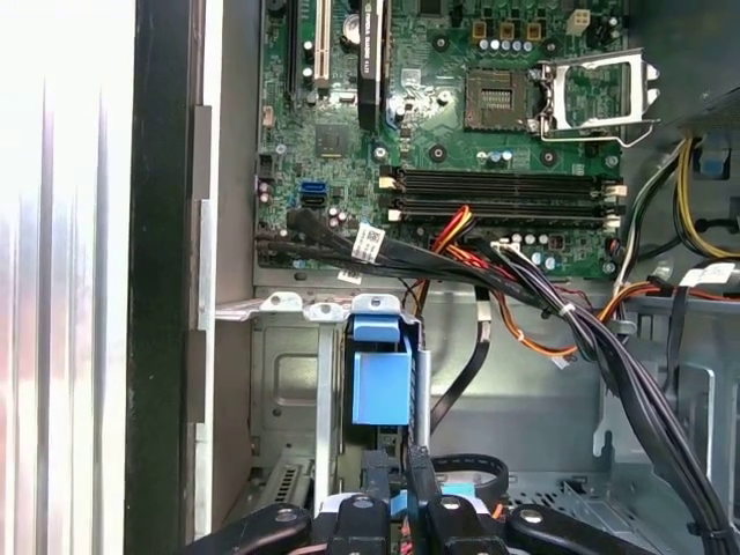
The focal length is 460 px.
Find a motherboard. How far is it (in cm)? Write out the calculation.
Pixel: (401, 104)
Edges: (261, 130), (597, 139)
Apparent span = √((597 − 261)² + (139 − 130)²) = 336 px
True span ≈ 22.2 cm
Depth = focal length × true span / apparent span = 460 × 22.2 / 336 = 30.4 cm
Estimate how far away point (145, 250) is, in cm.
14.8
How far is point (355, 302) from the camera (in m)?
0.167
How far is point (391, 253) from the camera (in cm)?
23.6
